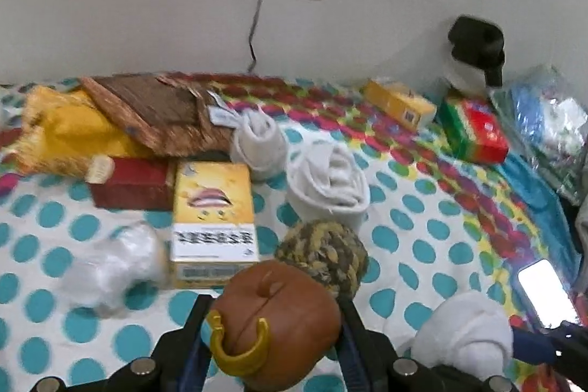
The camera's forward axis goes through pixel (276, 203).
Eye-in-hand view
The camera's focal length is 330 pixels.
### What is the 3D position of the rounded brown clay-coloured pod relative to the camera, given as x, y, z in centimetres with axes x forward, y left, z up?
8.6, -0.1, -2.9

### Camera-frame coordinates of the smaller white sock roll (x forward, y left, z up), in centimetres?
22.2, 1.1, 4.6

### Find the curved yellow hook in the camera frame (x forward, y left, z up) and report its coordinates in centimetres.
8.1, 0.8, -4.0

